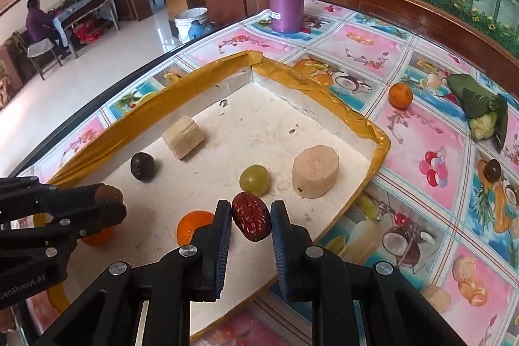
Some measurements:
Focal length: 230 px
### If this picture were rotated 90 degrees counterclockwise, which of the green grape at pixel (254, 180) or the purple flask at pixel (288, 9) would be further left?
The purple flask.

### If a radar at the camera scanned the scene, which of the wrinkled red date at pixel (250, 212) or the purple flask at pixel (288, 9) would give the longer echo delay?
The purple flask.

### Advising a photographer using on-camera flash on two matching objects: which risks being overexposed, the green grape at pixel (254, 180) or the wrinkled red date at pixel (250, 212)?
The wrinkled red date.

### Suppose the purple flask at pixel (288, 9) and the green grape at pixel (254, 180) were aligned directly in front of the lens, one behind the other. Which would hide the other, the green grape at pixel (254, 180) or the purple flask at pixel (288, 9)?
The green grape.

